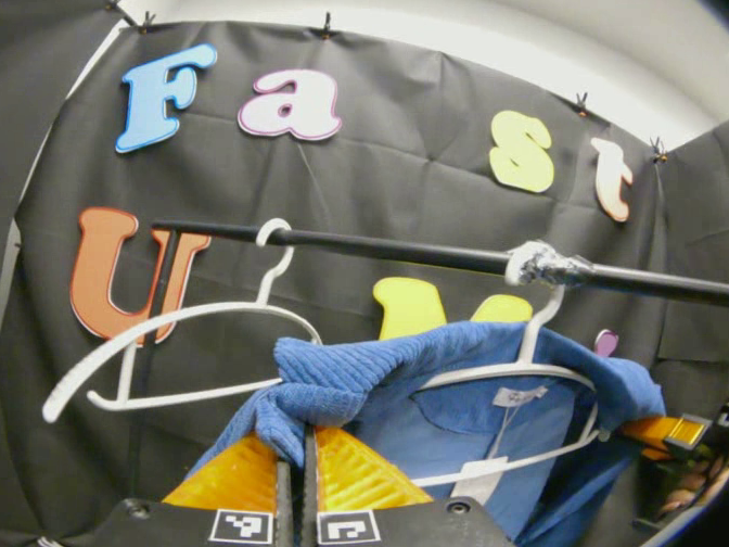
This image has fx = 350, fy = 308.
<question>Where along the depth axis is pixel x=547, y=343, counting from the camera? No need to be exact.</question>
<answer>21cm</answer>
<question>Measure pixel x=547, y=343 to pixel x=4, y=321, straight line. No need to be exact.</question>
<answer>95cm</answer>
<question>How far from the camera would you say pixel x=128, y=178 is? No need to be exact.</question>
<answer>54cm</answer>
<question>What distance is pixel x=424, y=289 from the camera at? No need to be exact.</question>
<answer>61cm</answer>
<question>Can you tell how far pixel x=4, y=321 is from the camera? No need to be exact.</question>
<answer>44cm</answer>
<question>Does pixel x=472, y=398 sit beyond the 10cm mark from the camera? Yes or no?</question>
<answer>yes</answer>
